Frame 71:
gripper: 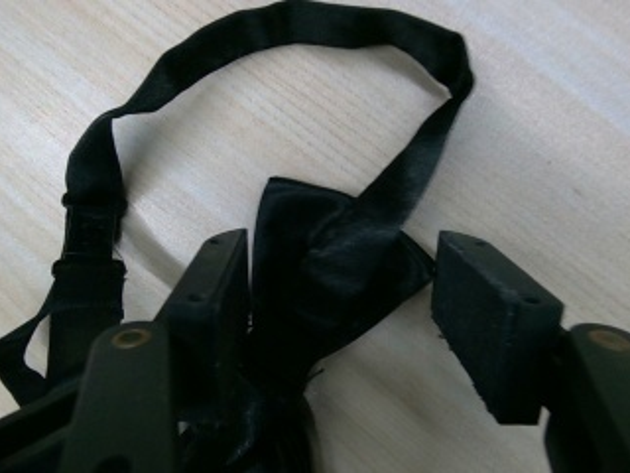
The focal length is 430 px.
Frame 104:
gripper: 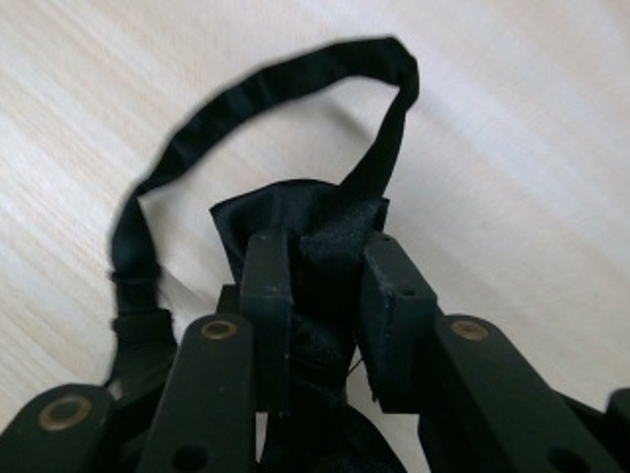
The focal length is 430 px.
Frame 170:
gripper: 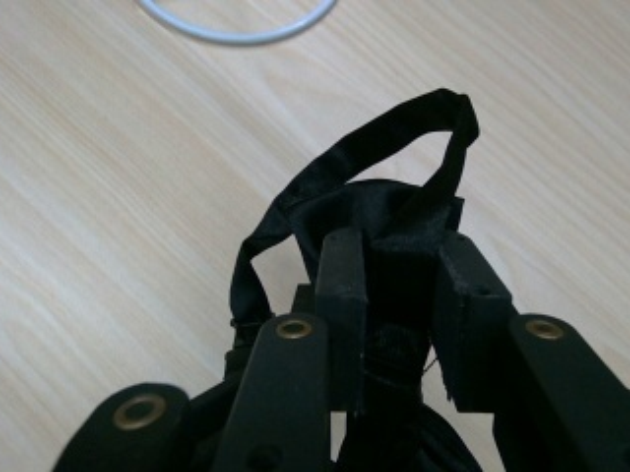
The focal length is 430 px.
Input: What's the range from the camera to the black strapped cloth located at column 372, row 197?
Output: 11.4 cm
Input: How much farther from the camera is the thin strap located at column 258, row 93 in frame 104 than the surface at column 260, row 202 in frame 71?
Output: 3.2 cm
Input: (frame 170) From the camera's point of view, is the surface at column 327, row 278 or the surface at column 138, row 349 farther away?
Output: The surface at column 138, row 349
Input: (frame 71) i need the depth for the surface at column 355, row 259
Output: 9.3 cm
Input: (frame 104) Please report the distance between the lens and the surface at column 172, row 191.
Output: 13.7 cm
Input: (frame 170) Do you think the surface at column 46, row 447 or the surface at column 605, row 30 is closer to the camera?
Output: The surface at column 46, row 447
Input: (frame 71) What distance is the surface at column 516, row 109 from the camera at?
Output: 11.1 cm
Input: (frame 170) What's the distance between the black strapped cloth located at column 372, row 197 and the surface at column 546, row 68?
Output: 22.2 cm
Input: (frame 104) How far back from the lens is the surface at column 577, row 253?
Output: 14.6 cm
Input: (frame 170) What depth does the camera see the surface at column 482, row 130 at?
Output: 24.8 cm
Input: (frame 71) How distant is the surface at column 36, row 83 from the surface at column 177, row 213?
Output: 5.8 cm
